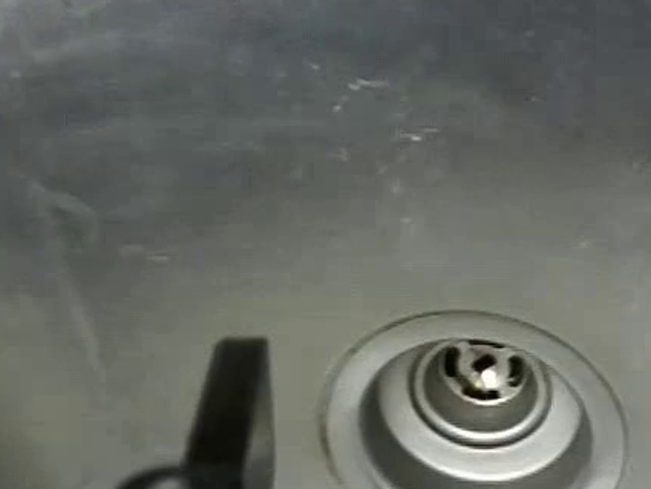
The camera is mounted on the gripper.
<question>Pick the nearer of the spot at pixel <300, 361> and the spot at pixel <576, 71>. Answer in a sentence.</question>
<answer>Weighing the spot at pixel <300, 361> against the spot at pixel <576, 71> for camera distance, the nearer is the spot at pixel <576, 71>.</answer>
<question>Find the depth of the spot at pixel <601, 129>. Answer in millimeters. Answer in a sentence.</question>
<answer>The spot at pixel <601, 129> appears at a camera distance of 339 millimetres.</answer>
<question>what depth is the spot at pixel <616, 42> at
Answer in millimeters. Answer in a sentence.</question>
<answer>From the lens, the spot at pixel <616, 42> is about 326 millimetres away.</answer>
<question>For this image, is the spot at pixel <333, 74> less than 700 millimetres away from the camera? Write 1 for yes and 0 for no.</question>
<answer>1</answer>
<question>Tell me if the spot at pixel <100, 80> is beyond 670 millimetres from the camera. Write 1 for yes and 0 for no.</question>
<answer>0</answer>
